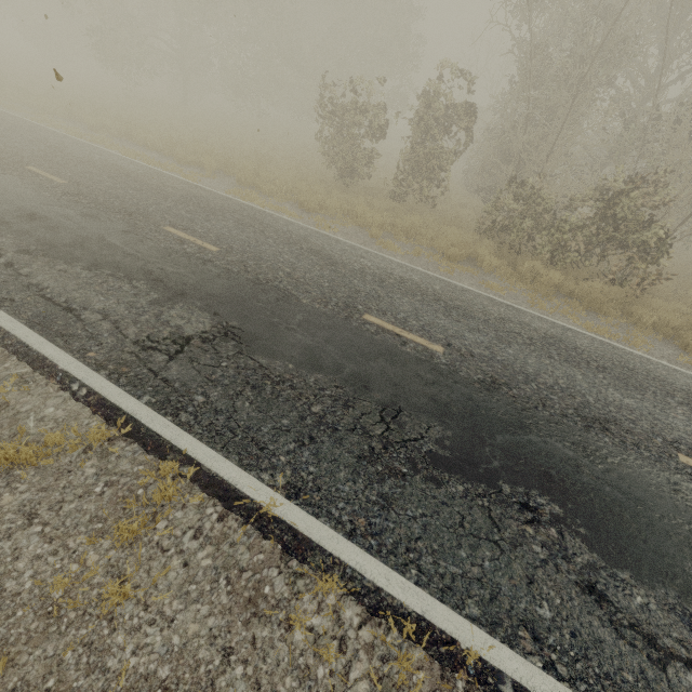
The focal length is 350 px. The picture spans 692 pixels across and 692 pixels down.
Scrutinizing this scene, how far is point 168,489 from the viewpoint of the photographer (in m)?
3.11

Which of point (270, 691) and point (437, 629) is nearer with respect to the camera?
point (270, 691)

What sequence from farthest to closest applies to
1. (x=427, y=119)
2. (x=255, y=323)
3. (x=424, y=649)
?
(x=427, y=119) → (x=255, y=323) → (x=424, y=649)

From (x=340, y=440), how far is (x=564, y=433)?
3.18 metres

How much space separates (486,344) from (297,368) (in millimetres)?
3580

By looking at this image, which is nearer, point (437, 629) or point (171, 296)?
point (437, 629)

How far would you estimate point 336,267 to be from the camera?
7.80 metres

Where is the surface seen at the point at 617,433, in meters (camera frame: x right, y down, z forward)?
(3.91, 1.25, 4.97)

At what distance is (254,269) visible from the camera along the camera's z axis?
684 centimetres

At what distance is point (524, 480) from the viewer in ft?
13.0

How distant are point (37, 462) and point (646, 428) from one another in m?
7.68

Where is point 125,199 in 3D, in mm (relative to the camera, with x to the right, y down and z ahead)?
(-5430, -3616, 8539)

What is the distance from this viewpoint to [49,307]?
4840 mm

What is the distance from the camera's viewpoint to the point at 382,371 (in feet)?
16.6

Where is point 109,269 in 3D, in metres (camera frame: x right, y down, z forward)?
(-3.99, -1.29, 5.84)

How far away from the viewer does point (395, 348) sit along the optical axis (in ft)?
18.3

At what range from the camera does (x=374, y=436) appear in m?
4.09

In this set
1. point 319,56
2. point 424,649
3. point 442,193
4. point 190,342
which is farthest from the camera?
point 319,56

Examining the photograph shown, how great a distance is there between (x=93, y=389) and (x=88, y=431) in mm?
678

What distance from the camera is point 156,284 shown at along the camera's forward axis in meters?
5.74
